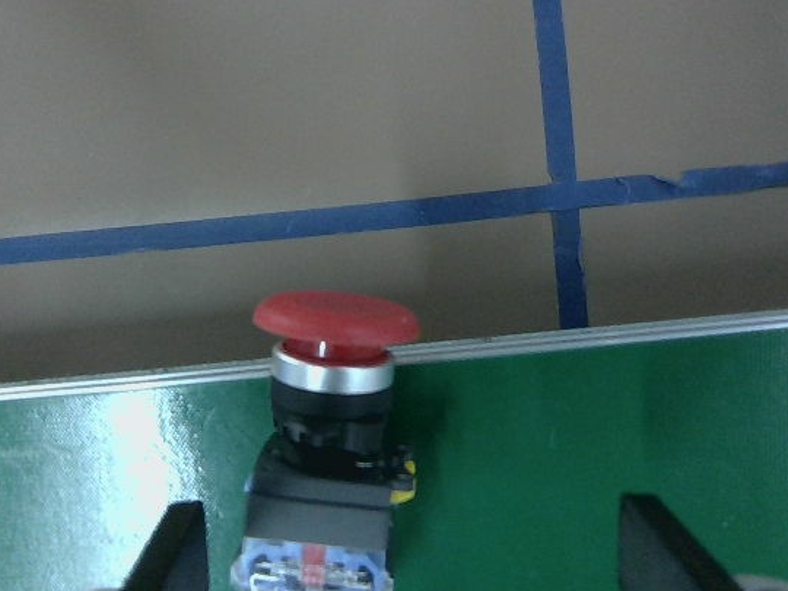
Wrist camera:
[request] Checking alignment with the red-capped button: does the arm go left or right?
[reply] Left
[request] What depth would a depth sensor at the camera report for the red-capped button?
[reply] 16.8cm
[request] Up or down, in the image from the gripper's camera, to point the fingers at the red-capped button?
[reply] Up
